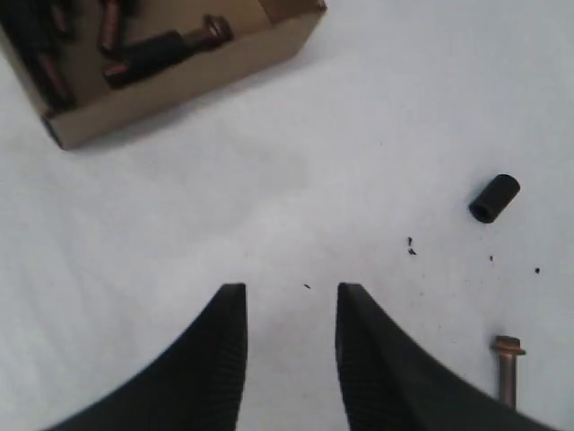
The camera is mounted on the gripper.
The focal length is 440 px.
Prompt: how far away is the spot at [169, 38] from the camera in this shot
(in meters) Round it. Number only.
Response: 0.23

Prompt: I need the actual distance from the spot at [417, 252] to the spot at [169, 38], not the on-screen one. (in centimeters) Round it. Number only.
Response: 19

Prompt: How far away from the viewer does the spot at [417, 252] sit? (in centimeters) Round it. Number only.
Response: 28

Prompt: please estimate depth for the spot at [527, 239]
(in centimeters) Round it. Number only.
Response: 31

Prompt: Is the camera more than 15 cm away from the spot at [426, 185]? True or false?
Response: True

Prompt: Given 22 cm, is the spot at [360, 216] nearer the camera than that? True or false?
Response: False

